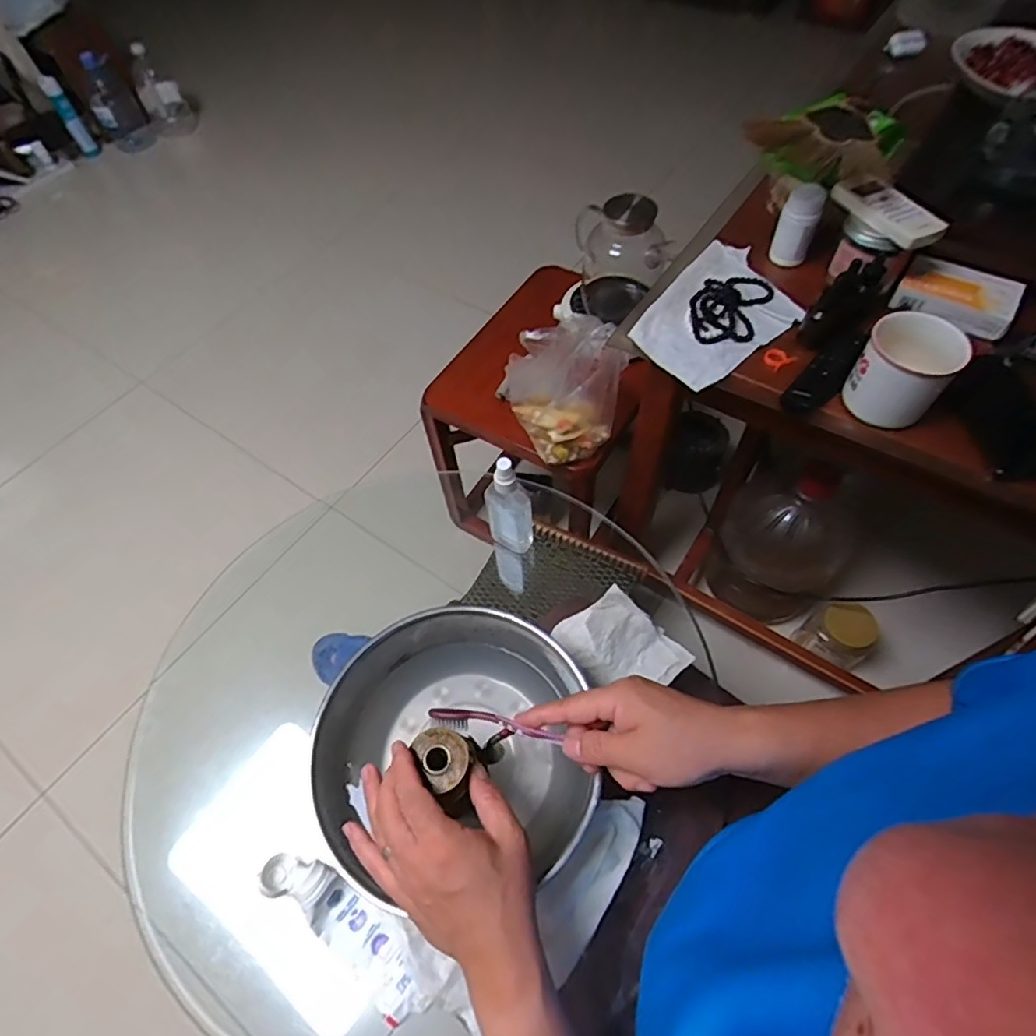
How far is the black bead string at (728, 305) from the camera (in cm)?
76.4
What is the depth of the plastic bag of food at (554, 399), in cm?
90.6
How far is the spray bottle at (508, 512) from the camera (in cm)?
62.5
